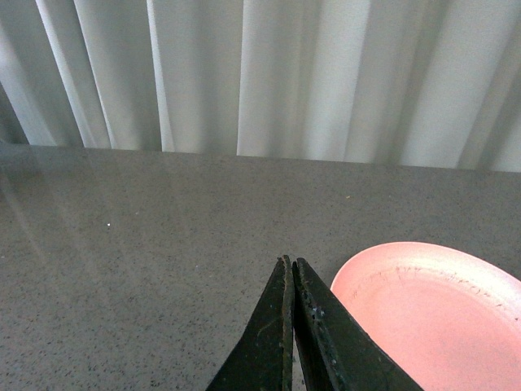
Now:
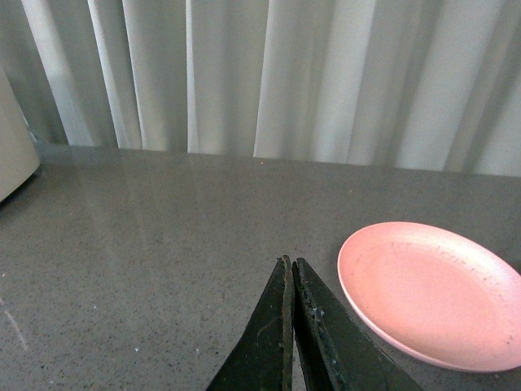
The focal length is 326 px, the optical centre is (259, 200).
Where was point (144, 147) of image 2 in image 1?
[112, 146]
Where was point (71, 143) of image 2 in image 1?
[31, 143]
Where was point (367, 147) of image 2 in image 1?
[367, 142]
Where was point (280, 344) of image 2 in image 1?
on the gripper
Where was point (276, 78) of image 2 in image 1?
[258, 63]
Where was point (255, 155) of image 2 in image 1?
[238, 152]
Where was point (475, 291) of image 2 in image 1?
[506, 336]
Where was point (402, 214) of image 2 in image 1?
[409, 226]
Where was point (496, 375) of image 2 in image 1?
out of view
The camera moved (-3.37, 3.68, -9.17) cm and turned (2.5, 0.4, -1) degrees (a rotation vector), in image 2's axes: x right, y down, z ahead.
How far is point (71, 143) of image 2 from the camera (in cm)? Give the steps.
Match in image 1: (31, 143)
Lens distortion: small
Without the rotation = (31, 143) rotated by (-2.5, -0.4, 1) degrees = (30, 153)
Disparity in x = 30 − 71 = -41 px
Pixels from centre = 30 − 259 = -229 px
Depth = (focal length × move right − pixels from centre × move ahead) ÷ disparity = (326 × (-3.37) − (-229) × (-9.17)) ÷ (-41) = (-1098.62 − 2099.93) ÷ (-41) = -3198.55 ÷ (-41) = 78.0 cm
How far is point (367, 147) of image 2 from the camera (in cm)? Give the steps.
Match in image 1: (367, 142)
Lens distortion: small
Without the rotation = (367, 142) rotated by (-2.5, -0.4, 1) degrees = (365, 159)
Disparity in y = 159 − 147 = 12 px
Pixels from centre = 159 − 200 = -41 px
Depth = (focal length × move down − pixels from centre × move ahead) ÷ disparity = (326 × 3.68 − (-41) × (-9.17)) ÷ 12 = (1199.68 − 375.97) ÷ 12 = 823.71 ÷ 12 = 68.6 cm
